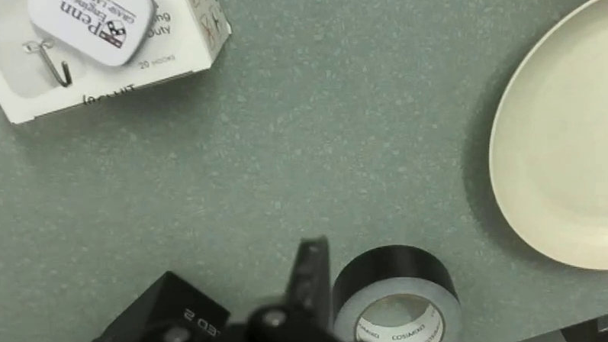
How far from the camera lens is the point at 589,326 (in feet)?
2.06

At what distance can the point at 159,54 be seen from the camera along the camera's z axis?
0.35m

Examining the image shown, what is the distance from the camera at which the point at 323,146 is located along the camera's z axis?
18.51 inches

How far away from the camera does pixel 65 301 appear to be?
1.784 ft

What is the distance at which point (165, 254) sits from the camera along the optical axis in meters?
0.52

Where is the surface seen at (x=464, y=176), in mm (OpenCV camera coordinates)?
(141, 5, 477)

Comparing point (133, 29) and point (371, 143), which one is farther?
point (371, 143)

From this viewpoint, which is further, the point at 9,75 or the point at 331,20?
the point at 331,20

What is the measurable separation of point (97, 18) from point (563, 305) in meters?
0.48

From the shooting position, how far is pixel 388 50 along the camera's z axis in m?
0.43

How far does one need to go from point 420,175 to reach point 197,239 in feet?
0.68

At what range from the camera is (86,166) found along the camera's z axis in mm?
485

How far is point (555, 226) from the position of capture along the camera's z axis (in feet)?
1.57

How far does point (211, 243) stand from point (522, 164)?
282mm

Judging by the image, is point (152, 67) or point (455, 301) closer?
point (152, 67)

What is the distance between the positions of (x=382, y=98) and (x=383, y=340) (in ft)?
0.78

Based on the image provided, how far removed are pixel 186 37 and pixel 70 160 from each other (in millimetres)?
196

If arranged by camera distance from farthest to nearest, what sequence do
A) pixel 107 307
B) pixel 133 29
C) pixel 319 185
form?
pixel 107 307, pixel 319 185, pixel 133 29

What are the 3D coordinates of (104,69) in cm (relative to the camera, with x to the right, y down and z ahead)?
(-11.8, -6.1, 35.4)

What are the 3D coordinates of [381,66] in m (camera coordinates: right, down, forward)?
(0.061, -0.082, 0.440)

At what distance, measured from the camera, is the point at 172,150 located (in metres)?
0.48

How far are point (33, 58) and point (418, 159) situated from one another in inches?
11.32

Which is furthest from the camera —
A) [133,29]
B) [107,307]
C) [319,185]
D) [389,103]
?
[107,307]
